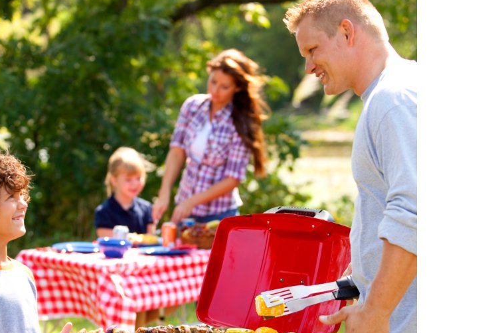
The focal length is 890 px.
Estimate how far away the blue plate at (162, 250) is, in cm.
521.5
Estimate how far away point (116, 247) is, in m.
5.13
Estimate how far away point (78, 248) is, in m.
5.45
